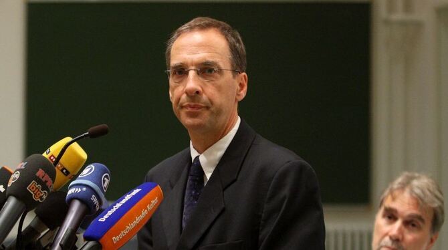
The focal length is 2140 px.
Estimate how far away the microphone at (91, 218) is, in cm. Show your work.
Edges: (109, 200), (77, 233)
True size across the view ≈ 8.5 cm
Size in the image = √((109 − 77)² + (233 − 200)²) = 46 px
Depth = focal length × true size / size in the image = 2140 × 8.5 / 46 = 395.4 cm
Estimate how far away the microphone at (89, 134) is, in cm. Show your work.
Edges: (53, 162), (108, 126)
True size across the view ≈ 11.8 cm
Size in the image = √((108 − 53)² + (162 − 126)²) = 66 px
Depth = focal length × true size / size in the image = 2140 × 11.8 / 66 = 382.6 cm
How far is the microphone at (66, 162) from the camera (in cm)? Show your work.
Edges: (52, 188), (87, 157)
True size across the view ≈ 8.5 cm
Size in the image = √((87 − 52)² + (188 − 157)²) = 47 px
Depth = focal length × true size / size in the image = 2140 × 8.5 / 47 = 387.0 cm
